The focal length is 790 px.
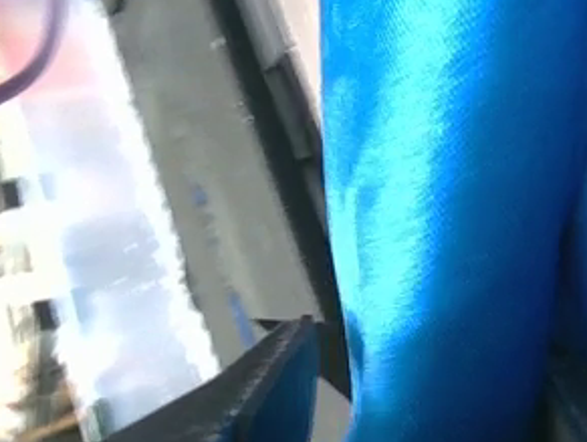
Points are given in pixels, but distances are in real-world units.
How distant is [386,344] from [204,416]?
0.084 ft

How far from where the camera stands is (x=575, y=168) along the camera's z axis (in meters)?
0.10

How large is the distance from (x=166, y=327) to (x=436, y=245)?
31.2cm

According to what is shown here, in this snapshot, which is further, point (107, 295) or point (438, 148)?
point (107, 295)

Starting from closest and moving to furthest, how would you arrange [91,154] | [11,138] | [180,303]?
[180,303] → [91,154] → [11,138]

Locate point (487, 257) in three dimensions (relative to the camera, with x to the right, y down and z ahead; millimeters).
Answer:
(25, 5, 99)

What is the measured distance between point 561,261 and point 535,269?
0.01 metres

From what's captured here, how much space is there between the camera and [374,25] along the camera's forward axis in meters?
0.10

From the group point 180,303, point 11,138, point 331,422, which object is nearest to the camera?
point 331,422

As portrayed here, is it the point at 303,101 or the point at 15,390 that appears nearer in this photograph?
the point at 303,101

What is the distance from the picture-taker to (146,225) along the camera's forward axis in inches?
15.59

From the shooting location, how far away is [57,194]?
61.6 cm

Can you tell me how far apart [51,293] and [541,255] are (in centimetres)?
68.6

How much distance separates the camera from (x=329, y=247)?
0.24 m

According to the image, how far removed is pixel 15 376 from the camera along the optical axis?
91.6 centimetres

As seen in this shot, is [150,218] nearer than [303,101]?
No

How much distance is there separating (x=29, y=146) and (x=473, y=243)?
64.9cm

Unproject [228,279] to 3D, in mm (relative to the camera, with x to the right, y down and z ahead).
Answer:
(-23, 22, 296)

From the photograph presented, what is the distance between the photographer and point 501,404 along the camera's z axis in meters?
0.10

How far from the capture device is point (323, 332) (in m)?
0.23

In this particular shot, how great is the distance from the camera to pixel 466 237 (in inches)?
3.86

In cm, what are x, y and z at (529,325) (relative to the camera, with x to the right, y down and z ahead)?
(3.2, 1.4, 10.4)

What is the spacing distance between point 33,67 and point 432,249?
28.3 cm
